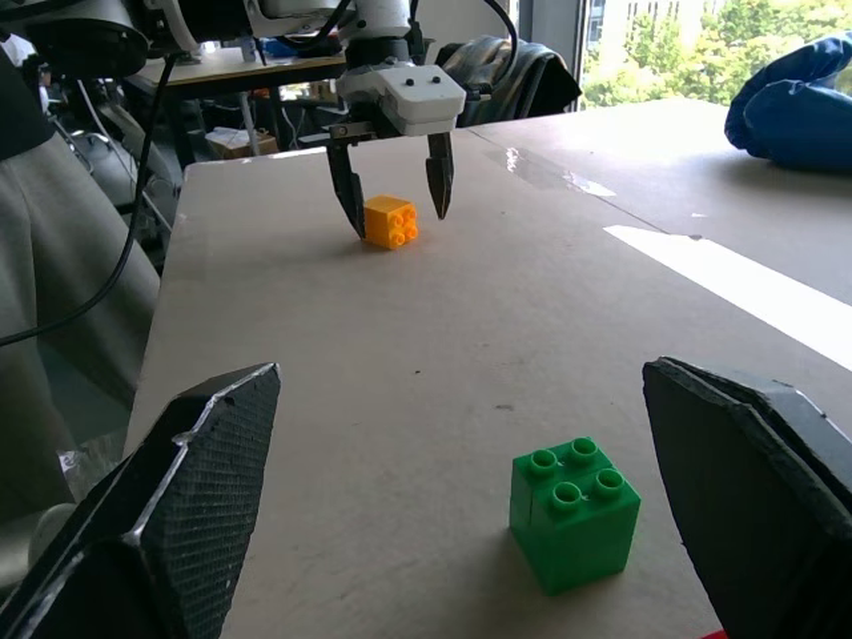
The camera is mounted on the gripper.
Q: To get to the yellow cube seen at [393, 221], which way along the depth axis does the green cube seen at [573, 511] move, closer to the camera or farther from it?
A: Farther
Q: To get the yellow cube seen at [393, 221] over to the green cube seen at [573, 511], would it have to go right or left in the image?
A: Right
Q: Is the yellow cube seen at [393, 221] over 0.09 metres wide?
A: No
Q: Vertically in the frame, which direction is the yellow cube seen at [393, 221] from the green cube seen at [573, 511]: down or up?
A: Up
